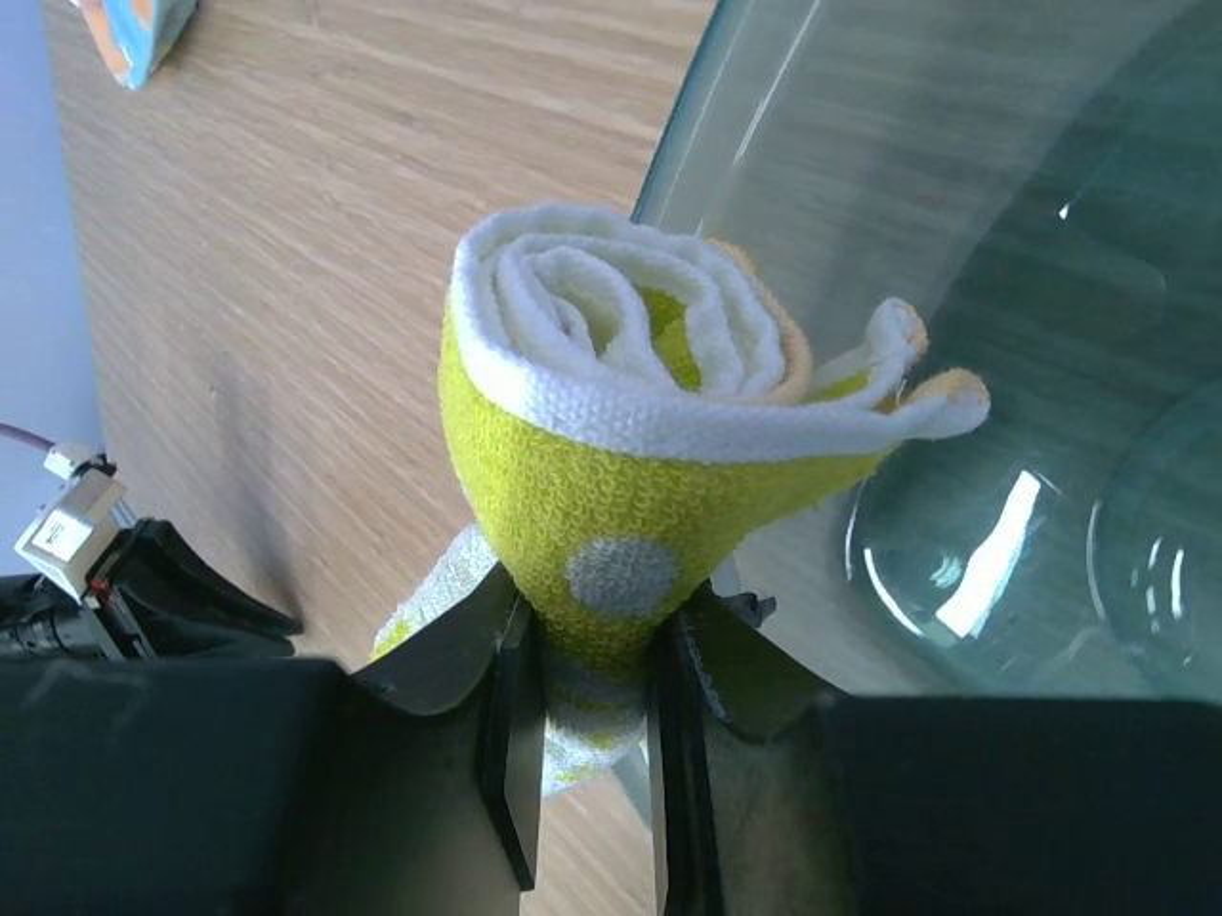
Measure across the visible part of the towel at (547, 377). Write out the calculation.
Physical size ≈ 5.2 cm
Edges: (453, 276), (720, 562)
Apparent size = √((720 - 453)² + (562 - 276)²) = 391 px
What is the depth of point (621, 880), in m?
0.34
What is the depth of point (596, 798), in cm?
33.8
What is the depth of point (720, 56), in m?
0.21
